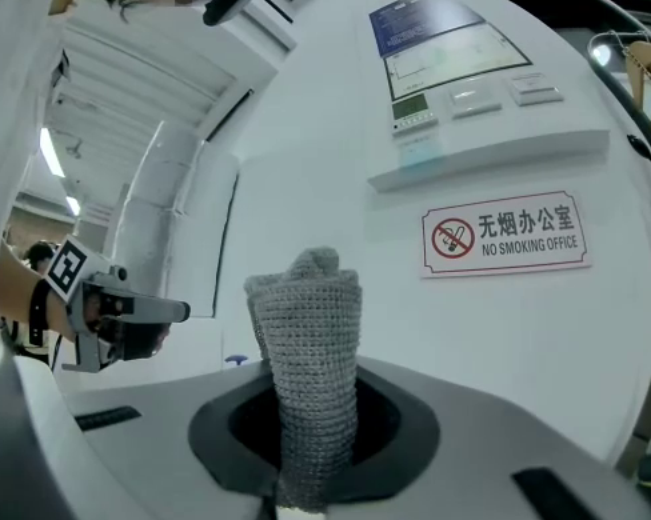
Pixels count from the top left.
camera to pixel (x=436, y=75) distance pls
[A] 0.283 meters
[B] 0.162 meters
A
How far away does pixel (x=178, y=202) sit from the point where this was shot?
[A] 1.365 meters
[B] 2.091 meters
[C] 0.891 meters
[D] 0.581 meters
D
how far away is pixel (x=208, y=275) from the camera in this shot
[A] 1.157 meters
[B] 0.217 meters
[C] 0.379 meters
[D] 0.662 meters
D
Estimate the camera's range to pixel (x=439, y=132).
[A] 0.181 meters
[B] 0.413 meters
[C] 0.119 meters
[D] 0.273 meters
D
